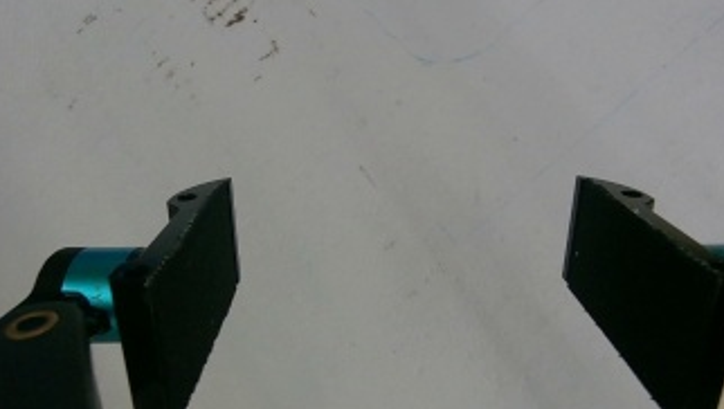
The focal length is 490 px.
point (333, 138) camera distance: 28 centimetres.
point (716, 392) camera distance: 7 centimetres.
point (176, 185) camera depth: 28 centimetres.
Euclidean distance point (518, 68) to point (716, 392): 23 centimetres.
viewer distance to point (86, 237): 29 centimetres.
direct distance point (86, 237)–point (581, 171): 28 centimetres.
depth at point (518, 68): 27 centimetres.
